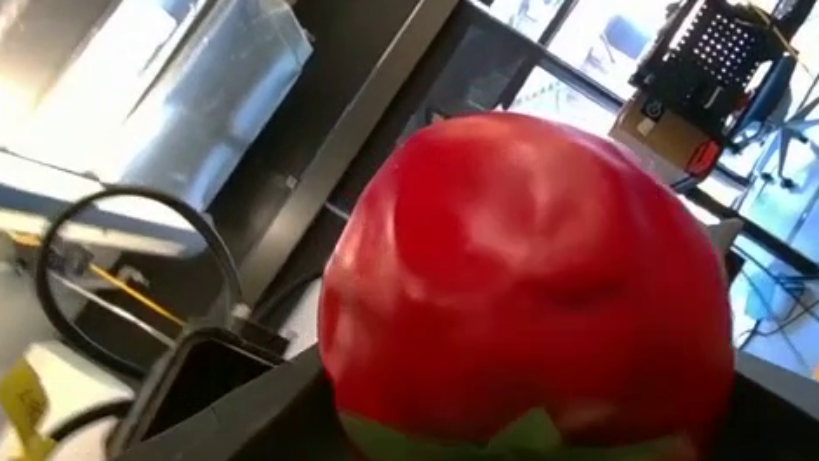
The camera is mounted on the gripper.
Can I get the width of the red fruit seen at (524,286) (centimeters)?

approx. 4.4 cm

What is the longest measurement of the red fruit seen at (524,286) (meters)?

approx. 0.063 m

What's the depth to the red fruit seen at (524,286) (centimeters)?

approx. 7.7 cm

